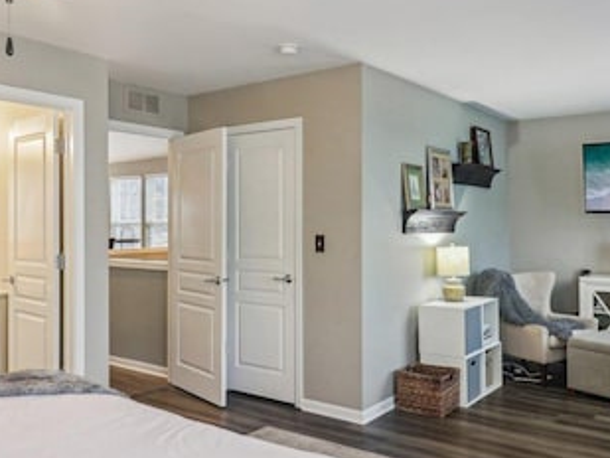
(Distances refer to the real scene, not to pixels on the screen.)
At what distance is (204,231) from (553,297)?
351cm

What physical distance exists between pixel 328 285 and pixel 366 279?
0.28 m

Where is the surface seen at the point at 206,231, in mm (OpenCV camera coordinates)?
(-699, 25, 4370)

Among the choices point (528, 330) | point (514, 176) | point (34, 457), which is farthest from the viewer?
point (514, 176)

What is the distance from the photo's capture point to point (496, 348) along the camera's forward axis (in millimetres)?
4563

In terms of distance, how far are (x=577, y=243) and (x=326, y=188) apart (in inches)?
117

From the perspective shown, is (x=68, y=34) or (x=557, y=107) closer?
(x=68, y=34)

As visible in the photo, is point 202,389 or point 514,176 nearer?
point 202,389

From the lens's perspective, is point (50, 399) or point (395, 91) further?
point (395, 91)

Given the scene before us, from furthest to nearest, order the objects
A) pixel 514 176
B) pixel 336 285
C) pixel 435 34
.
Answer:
pixel 514 176 → pixel 336 285 → pixel 435 34

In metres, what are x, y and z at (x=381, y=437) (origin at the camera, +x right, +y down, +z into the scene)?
(0.48, 1.27, 3.58)

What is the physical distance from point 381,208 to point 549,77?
5.15ft

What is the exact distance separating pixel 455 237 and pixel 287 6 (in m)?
2.74

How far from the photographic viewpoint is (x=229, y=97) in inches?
180

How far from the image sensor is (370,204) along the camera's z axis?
3.94 m

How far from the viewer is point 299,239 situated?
4.17 metres

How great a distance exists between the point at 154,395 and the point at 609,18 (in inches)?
152

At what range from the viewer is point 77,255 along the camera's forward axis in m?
3.66

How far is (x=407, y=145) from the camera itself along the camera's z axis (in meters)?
4.37

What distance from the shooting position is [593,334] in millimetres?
4372

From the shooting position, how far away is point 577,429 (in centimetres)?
361

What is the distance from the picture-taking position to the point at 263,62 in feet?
12.6

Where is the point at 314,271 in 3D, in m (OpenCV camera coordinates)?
(0.08, 0.29, 4.09)
